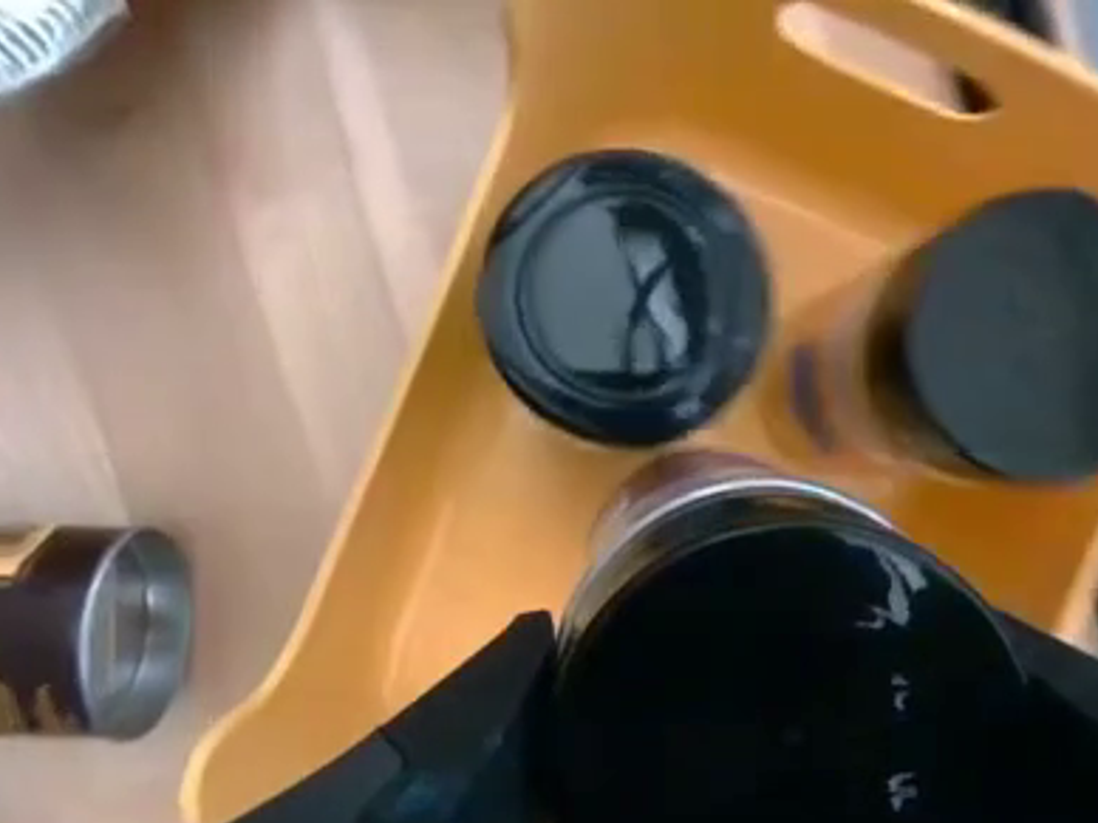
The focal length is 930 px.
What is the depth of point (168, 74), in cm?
23.2
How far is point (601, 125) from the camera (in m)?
0.22
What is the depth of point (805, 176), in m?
0.24
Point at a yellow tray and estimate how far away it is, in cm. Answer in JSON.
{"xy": [856, 168], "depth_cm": 22.5}
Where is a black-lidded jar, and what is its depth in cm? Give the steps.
Pixel: (623, 287)
Endpoints: (519, 193), (728, 401)
Apparent size = √((728 − 519)² + (401 − 193)²) = 295 px
Physical size ≈ 4.4 cm
Depth = focal length × physical size / apparent size = 930 × 4.4 / 295 = 13.9 cm
